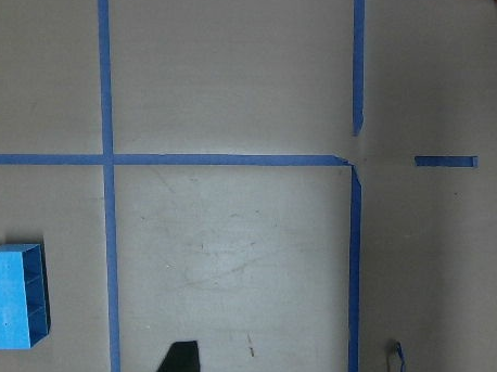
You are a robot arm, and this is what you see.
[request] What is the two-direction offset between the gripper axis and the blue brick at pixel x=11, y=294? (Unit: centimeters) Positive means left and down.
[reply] [+30, +9]
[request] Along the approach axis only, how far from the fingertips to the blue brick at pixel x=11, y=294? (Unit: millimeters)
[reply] 297
